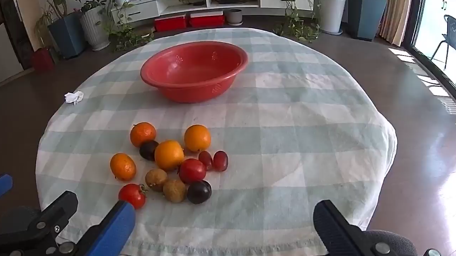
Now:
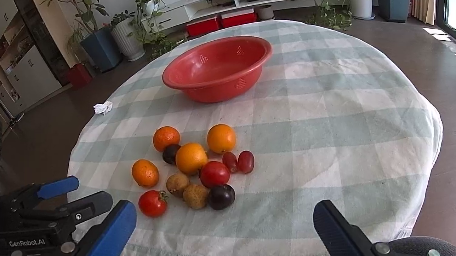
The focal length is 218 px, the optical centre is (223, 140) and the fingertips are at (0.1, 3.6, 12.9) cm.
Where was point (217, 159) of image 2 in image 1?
[193, 157]
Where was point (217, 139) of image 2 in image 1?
[194, 139]
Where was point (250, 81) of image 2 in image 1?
[225, 86]
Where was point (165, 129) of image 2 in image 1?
[143, 125]
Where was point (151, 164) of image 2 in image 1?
[129, 158]
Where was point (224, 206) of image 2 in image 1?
[202, 201]
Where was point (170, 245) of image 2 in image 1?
[152, 237]
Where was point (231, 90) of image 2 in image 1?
[207, 93]
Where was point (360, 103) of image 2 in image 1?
[324, 116]
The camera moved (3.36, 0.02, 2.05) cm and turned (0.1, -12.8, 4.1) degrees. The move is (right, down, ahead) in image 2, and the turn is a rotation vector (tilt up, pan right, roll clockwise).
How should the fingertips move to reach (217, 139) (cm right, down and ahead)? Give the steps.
Match in image 1: (194, 139)
Lens distortion: small
With the camera's turn undone = (194, 139) rotated by (-0.1, 12.8, -4.1) degrees = (243, 140)
Parallax in x = 243 - 217 = 26 px
Pixels from centre = 243 - 223 = 20 px
Depth = (focal length · move right - pixels from centre · move ahead) / parallax = (218 · 3.36 - 20 · 2.05) / 26 = (732.48 - 41) / 26 = 691.48 / 26 = 26.6 cm
Right of the camera = (x - centre x) · depth / focal length = (217 - 223) · 26.6 / 218 = -0.7 cm
Down from the camera = (y - centre y) · depth / focal length = (139 - 140) · 26.6 / 218 = -0.1 cm
From the fingertips = (right, down, depth) - fingertips = (-0.7, -0.1, 26.6) - (0.1, 3.6, 12.9) = (-0.8, -3.7, 13.7) cm
Is that point where the fingertips would close? no
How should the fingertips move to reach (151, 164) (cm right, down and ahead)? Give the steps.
Match in image 1: (129, 158)
Lens distortion: too large to triangulate
Depth ≈ 26.8 cm
Right of the camera ≈ -9.3 cm
Down from the camera ≈ 3.1 cm
From the fingertips = (right, down, depth) - fingertips = (-9.3, 3.1, 26.8) - (0.1, 3.6, 12.9) = (-9.4, -0.5, 13.9) cm
Is that point where the fingertips would close? no
